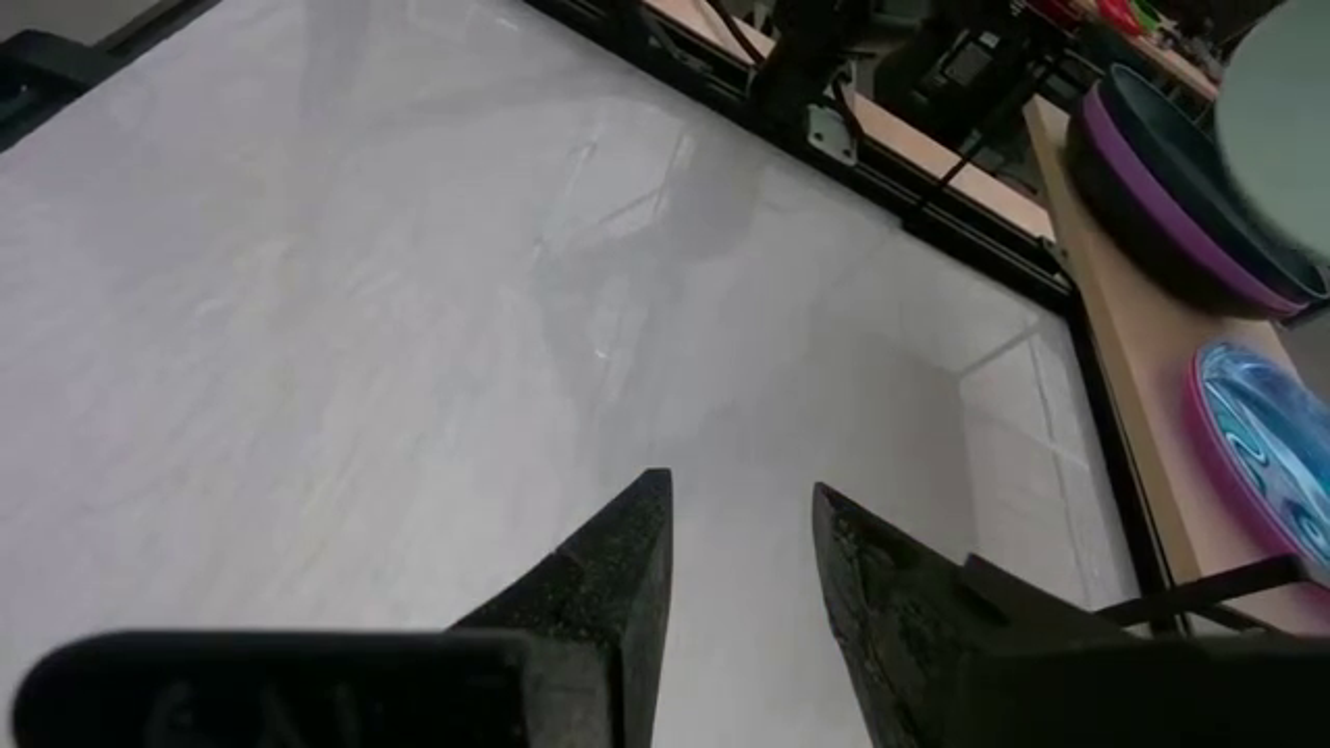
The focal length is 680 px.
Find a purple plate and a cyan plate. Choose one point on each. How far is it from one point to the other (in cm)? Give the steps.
Purple plate: at (1156, 196), depth ≈ 37.6 cm
Cyan plate: at (1268, 426), depth ≈ 34.4 cm
Difference in the image plane ≈ 13.2 cm
Depth difference = 37.6 − 34.4 = 3.2 cm
Total distance = √(difference in the image plane² + depth difference²) = √(13.2² + 3.2²) = 13.6 cm
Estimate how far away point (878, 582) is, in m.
0.078
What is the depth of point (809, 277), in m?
0.497
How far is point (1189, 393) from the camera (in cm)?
33.2
